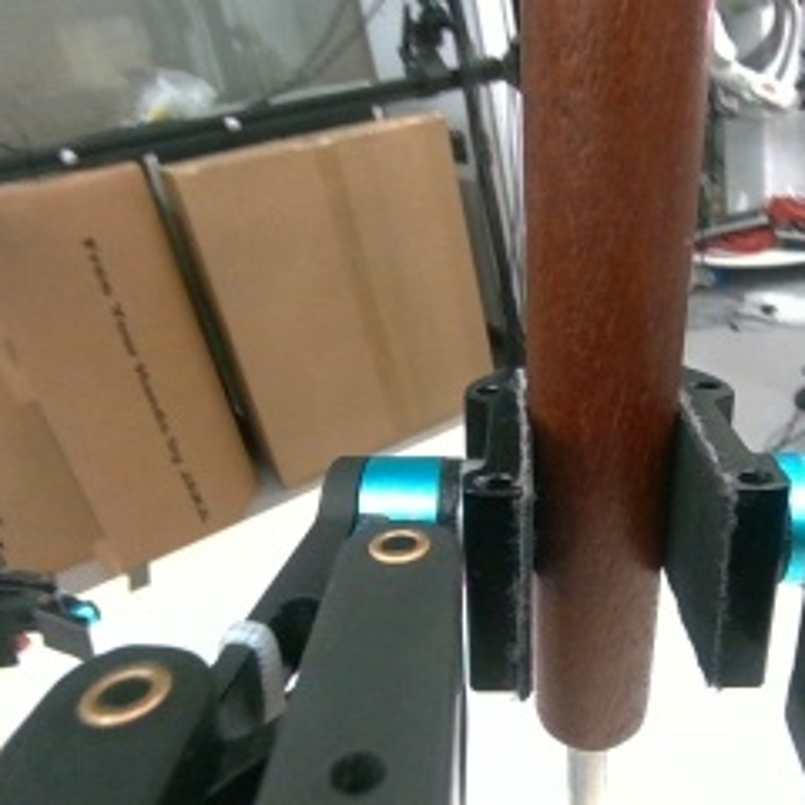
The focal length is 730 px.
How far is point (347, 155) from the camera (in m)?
1.960
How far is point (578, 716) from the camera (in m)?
0.119
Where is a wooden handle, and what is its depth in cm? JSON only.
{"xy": [612, 51], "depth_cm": 7.3}
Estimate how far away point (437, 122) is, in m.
2.104
